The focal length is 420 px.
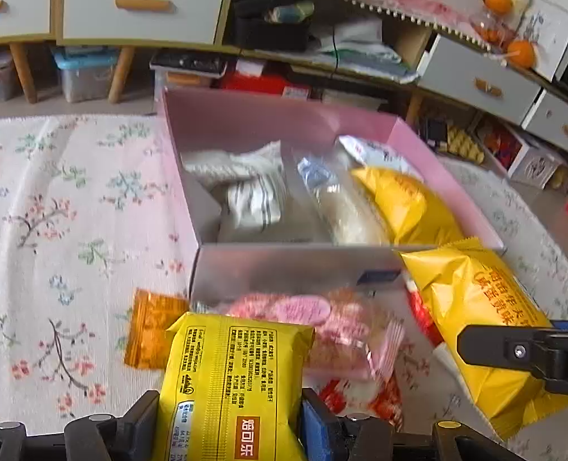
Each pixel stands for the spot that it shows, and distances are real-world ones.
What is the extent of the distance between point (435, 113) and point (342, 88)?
1.444ft

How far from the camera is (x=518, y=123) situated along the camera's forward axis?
1.219 meters

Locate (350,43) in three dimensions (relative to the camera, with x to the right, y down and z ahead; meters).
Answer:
(0.179, -0.484, 1.000)

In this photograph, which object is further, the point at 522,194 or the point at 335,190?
the point at 522,194

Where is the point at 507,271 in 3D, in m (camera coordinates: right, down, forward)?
(0.114, 0.016, 0.191)

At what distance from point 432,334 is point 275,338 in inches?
6.39

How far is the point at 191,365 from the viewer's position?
13.1 cm

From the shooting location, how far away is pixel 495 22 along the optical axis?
3.810 ft

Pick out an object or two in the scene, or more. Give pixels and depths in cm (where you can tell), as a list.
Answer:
- yellow snack pack [234, 404]: 12.2 cm
- pink pack [321, 325]
- orange pack [150, 331]: 20.2 cm

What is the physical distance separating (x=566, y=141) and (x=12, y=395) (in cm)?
167.9

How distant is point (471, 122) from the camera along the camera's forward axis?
1547 millimetres

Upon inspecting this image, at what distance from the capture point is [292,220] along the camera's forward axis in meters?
0.272

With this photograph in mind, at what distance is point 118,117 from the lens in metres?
0.362

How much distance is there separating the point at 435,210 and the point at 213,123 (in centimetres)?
20.1

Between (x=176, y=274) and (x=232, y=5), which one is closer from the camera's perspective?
(x=176, y=274)

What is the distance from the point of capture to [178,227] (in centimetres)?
26.5

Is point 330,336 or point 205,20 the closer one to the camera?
point 330,336

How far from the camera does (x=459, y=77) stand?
3.501ft
